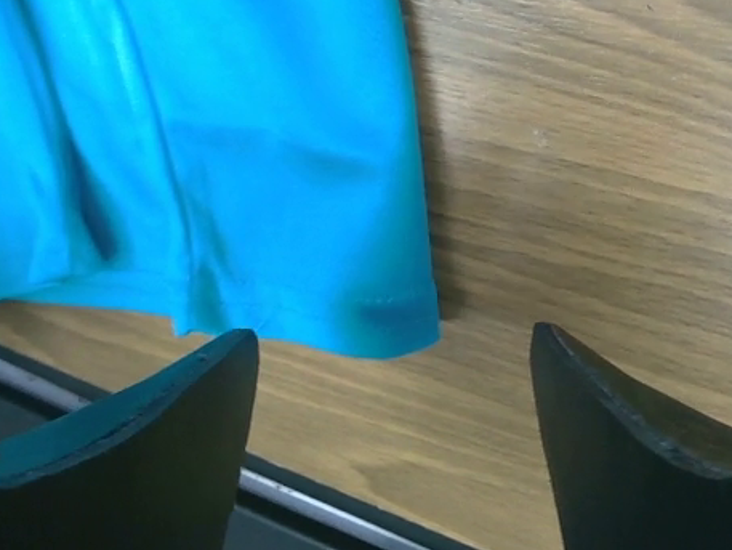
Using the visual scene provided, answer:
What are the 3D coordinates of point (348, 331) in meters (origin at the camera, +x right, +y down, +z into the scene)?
(-0.005, 0.016, 0.189)

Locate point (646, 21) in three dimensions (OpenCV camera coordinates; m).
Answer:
(0.061, -0.056, 0.132)

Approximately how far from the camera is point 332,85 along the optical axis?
16.4 cm

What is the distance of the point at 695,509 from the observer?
0.197 feet

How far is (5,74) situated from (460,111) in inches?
5.88

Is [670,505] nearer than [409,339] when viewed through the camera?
Yes

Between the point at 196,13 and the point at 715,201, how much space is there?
0.143 m

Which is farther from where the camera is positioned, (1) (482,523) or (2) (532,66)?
(1) (482,523)

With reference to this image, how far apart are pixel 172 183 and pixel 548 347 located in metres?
0.130

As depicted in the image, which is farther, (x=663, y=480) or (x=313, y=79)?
(x=313, y=79)

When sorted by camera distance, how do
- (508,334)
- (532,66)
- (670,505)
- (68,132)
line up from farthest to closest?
1. (68,132)
2. (508,334)
3. (532,66)
4. (670,505)

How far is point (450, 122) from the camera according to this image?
0.527 feet

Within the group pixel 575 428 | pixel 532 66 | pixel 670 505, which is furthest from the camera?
pixel 532 66

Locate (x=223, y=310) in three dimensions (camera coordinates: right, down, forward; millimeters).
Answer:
(-46, 11, 210)

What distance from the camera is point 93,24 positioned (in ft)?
0.622

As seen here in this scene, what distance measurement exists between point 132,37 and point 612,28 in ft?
0.439

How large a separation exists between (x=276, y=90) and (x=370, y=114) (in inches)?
1.12

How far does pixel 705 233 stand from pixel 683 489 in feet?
0.332

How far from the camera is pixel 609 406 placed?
0.299ft

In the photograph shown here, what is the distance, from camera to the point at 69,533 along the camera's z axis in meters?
0.072

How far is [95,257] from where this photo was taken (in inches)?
8.70

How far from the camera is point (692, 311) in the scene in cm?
15.5

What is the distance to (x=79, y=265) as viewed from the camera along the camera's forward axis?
22.0cm
